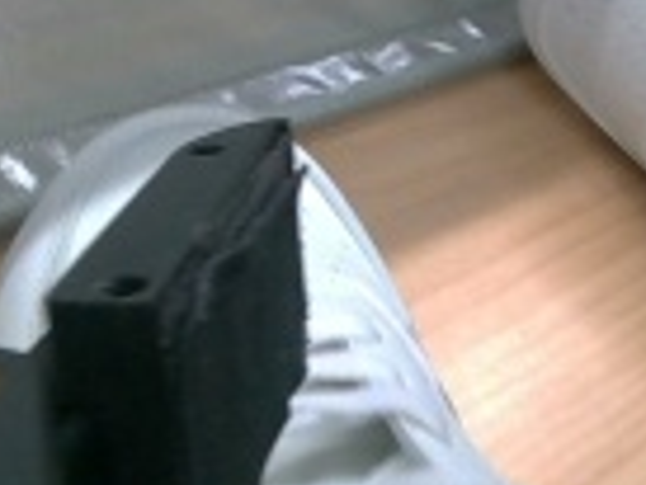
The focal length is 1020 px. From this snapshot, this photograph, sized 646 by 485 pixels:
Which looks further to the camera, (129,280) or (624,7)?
(624,7)

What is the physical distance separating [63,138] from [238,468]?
246mm

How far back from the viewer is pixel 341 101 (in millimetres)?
348

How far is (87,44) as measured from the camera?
0.346m

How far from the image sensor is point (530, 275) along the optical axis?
318 mm

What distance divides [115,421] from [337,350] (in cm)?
12.3

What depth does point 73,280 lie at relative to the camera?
0.079m

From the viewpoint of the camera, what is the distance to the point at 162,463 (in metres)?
0.079

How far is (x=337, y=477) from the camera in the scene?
7.30 inches

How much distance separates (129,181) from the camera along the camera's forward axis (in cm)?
24.5

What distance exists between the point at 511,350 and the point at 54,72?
0.166 m

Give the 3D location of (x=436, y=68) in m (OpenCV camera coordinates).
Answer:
(0.042, -0.063, 0.368)

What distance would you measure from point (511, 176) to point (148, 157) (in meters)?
0.141

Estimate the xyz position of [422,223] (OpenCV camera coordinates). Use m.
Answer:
(0.032, -0.006, 0.324)

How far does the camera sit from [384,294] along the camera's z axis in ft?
0.751

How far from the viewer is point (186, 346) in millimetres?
78

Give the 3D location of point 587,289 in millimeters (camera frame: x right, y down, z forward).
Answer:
(85, 15, 318)

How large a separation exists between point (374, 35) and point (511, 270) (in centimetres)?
11.1

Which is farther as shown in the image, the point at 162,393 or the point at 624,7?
the point at 624,7
